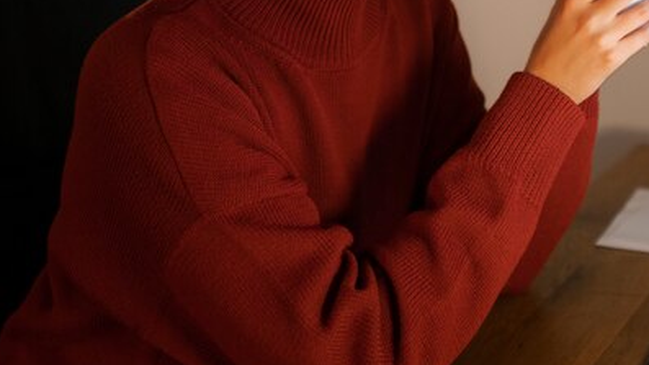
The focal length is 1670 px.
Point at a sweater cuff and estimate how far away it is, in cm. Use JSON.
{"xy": [530, 135], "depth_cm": 145.2}
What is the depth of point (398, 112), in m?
1.679
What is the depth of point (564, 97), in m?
1.472
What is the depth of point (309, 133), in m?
1.545
